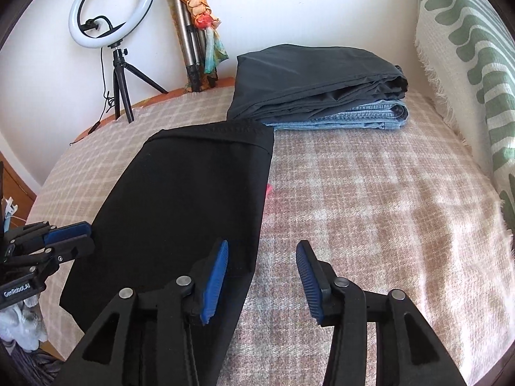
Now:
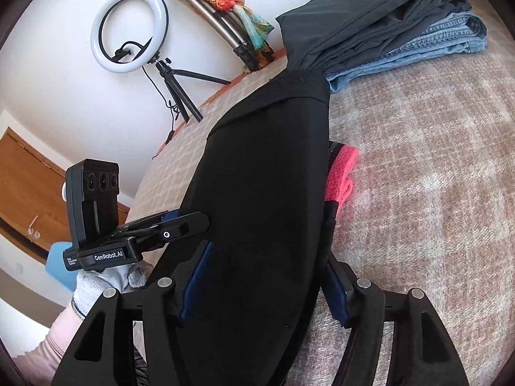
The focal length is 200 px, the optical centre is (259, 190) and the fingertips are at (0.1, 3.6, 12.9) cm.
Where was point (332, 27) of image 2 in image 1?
[281, 88]
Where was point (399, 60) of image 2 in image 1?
[320, 125]
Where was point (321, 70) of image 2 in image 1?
[258, 118]
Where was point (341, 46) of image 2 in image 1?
[281, 106]
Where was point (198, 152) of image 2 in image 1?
[126, 153]
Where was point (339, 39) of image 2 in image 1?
[282, 100]
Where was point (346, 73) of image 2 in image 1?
[276, 125]
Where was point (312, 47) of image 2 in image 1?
[259, 100]
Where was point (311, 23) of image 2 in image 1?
[264, 73]
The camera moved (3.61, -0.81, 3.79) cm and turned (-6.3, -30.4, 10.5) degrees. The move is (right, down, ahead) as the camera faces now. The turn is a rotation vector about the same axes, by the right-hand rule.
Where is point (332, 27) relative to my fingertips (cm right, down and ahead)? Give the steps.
In image 1: (281, 88)
Lens distortion: too large to triangulate
Depth by eye: about 13.5 cm
Right of the camera: about 7.1 cm
Down from the camera: about -15.8 cm
From the fingertips = (right, down, depth) - fingertips = (7.1, -15.8, 13.5) - (0.1, 3.6, 12.9) = (7.0, -19.4, 0.6) cm
Is that point where the fingertips would close? no
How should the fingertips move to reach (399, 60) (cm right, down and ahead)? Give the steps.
In image 1: (320, 125)
Lens distortion: too large to triangulate
Depth by eye: about 11.6 cm
Right of the camera: about 12.6 cm
Down from the camera: about -11.6 cm
From the fingertips = (right, down, depth) - fingertips = (12.6, -11.6, 11.6) - (0.1, 3.6, 12.9) = (12.5, -15.2, -1.3) cm
Is that point where the fingertips would close? no
